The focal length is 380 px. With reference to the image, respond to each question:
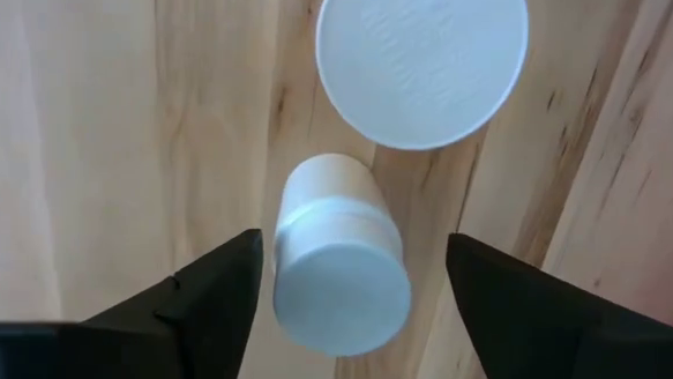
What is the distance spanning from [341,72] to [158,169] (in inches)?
4.18

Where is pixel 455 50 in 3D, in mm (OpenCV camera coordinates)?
(25, -29, 78)

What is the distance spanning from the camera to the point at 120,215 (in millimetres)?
159

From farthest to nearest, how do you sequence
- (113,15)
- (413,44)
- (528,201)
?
(528,201) → (113,15) → (413,44)

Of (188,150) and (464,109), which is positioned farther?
(188,150)

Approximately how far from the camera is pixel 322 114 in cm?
14.8

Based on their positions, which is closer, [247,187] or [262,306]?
[247,187]

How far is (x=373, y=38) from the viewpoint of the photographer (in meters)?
0.077

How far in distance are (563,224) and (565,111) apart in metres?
0.052

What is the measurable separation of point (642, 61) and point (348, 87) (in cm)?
13.7

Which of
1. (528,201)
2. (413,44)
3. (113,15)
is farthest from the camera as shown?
(528,201)

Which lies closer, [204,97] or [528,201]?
[204,97]

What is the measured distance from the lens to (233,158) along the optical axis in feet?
0.501

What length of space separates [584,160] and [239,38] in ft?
0.490

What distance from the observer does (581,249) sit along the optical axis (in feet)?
0.574

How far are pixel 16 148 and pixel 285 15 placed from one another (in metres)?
0.121

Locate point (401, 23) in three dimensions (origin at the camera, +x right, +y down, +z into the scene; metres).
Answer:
(0.013, -0.034, 0.076)

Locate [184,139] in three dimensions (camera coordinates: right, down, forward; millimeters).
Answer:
(-62, -20, 149)

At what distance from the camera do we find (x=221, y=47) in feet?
0.451

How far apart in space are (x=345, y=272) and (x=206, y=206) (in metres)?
0.091

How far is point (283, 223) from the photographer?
109 millimetres

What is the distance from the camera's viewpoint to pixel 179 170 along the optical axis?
0.153m

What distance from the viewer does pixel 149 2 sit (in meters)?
0.131
